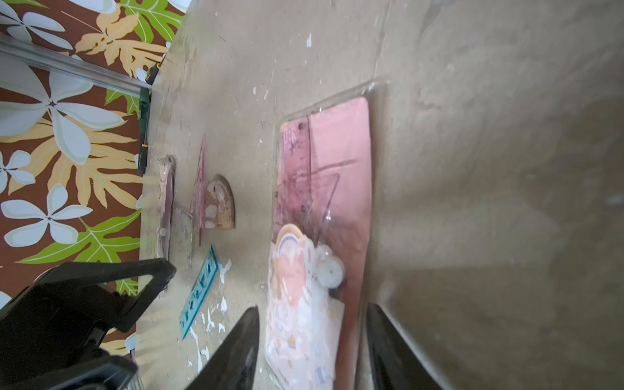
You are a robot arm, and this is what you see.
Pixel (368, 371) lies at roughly 4.2 inches from the camera.
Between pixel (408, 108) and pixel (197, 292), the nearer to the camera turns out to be pixel (408, 108).
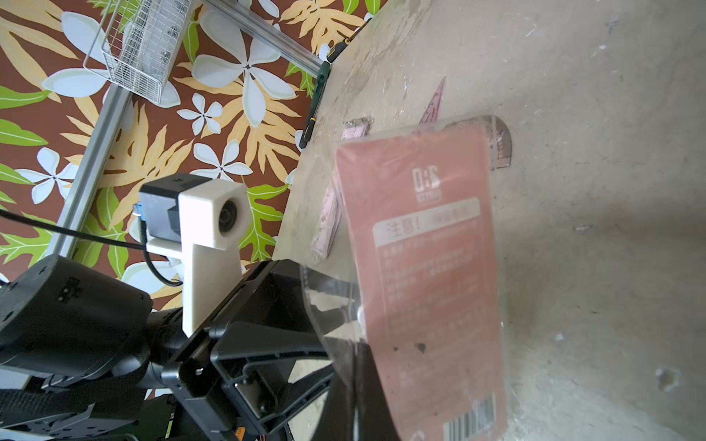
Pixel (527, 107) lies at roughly 7.5 inches from the camera.
